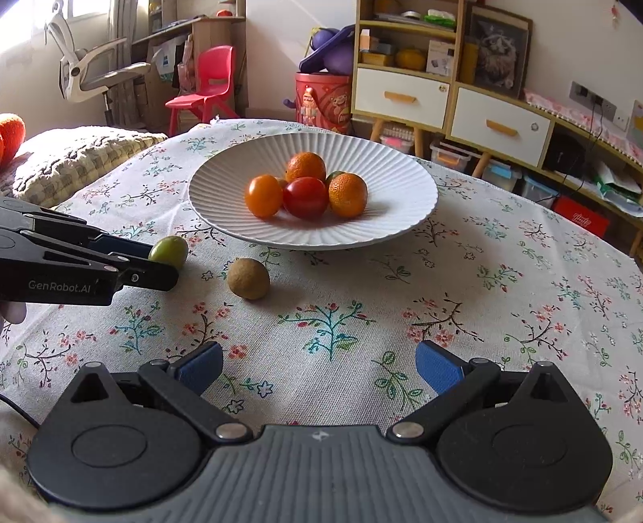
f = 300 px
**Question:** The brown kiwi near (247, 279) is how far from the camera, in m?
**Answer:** About 0.178 m from the camera.

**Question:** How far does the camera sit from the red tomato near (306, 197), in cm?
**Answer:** Roughly 22.9 cm from the viewpoint.

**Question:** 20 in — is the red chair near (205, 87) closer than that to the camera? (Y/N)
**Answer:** N

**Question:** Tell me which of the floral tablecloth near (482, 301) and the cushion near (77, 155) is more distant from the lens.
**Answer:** The cushion.

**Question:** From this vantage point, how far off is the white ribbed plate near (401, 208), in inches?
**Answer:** Looks like 8.8 in.

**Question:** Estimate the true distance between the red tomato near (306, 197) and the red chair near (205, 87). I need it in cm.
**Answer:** I'd say 147.6 cm.

